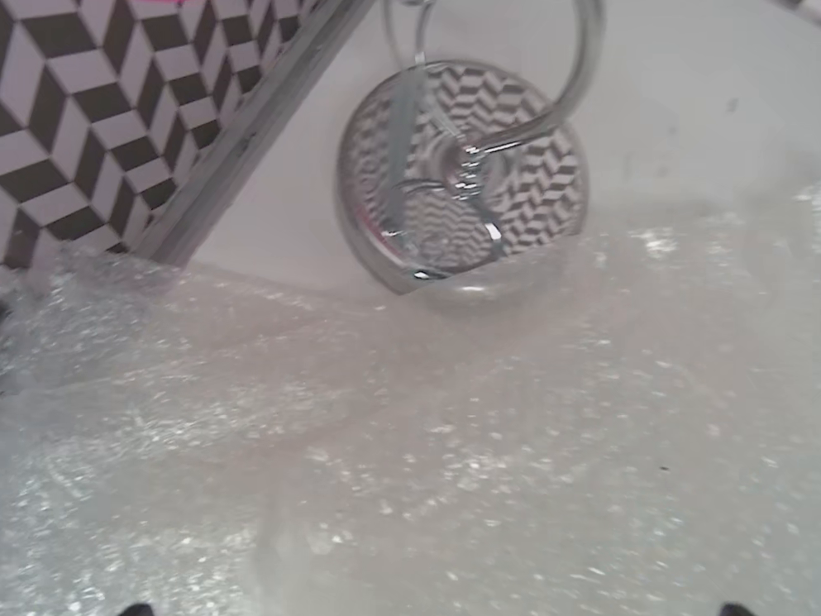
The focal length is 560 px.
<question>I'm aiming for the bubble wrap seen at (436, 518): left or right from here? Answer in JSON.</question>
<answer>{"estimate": "right"}</answer>
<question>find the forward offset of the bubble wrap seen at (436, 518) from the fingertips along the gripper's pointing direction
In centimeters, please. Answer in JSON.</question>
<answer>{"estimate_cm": 13.2}</answer>
